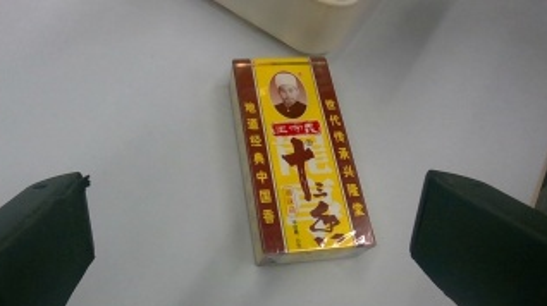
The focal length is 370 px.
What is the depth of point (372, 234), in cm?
18.9
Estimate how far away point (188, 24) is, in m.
0.258
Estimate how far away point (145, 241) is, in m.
0.198
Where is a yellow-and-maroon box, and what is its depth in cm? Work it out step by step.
Location: (305, 201)
Edge pixels: (243, 165), (350, 149)
Size in the image = √((350 − 243)² + (165 − 149)²) = 108 px
True size ≈ 6.1 cm
Depth = focal length × true size ÷ size in the image = 370 × 6.1 ÷ 108 = 20.9 cm
